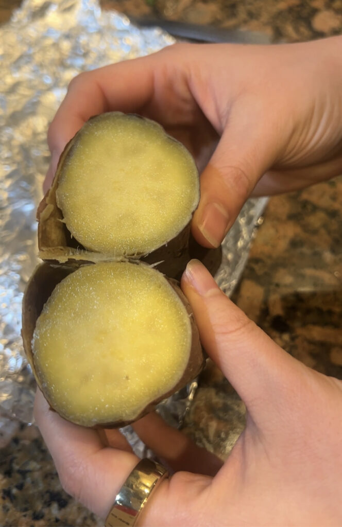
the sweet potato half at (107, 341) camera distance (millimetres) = 194
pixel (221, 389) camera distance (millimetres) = 280
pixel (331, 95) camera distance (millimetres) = 254
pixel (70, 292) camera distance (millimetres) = 200
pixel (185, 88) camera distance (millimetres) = 279
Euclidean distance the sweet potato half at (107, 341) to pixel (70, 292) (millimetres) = 21
